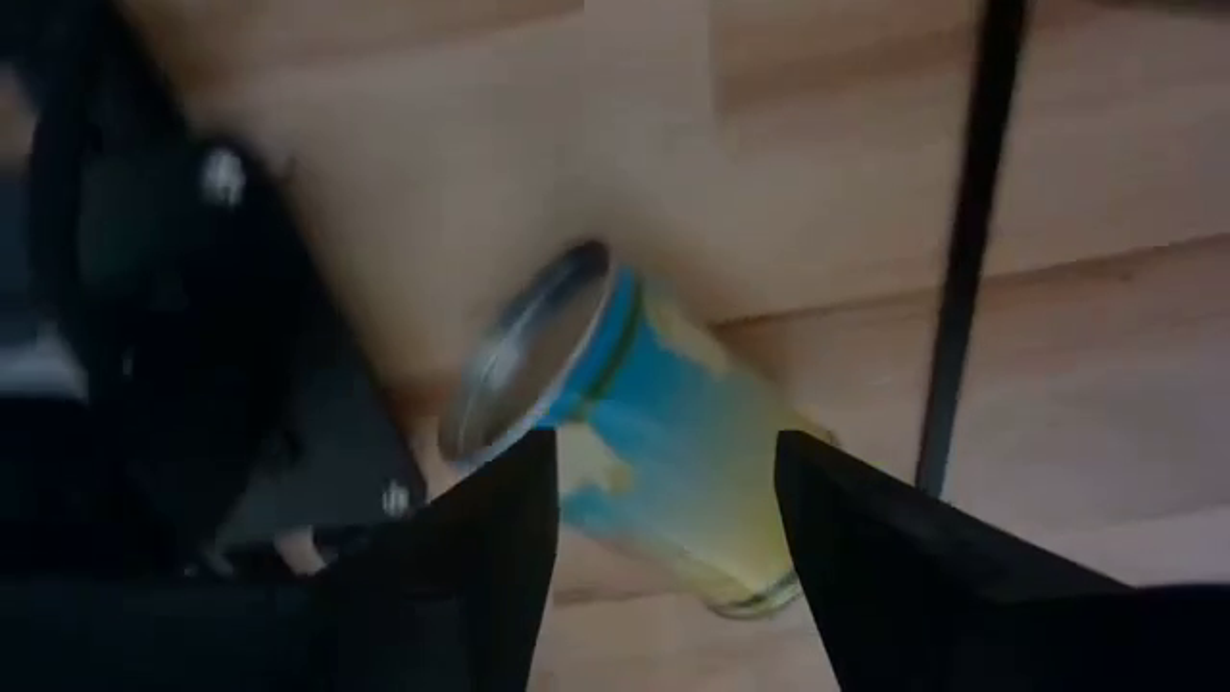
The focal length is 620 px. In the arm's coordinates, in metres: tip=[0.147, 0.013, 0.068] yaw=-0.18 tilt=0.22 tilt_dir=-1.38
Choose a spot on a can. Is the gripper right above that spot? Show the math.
Can: pixel (596, 366)
Spot straight below the gripper: (642, 314)
Gap right in the image ≈ -0.012 m
Gap up in the image ≈ -0.007 m
Image right, in the arm's axes = (cos(yaw), sin(yaw)) = (cos(-0.18), sin(-0.18)) = (0.984, -0.179)
Image up, in the arm's axes = (-sin(yaw), cos(yaw)) = (0.179, 0.984)
Move = gap right × image right + gap up × image up = -0.012 × (0.984, -0.179) + (-0.007) × (0.179, 0.984) = (-0.013, -0.005) m
Target = tip + move = (0.147, 0.013) + (-0.013, -0.005) = (0.134, 0.008) m
Length of the move = √((-0.013)² + (-0.005)²) = 0.014 m
Lined up (within 0.02 m)? 0.014 < 0.02, so yes
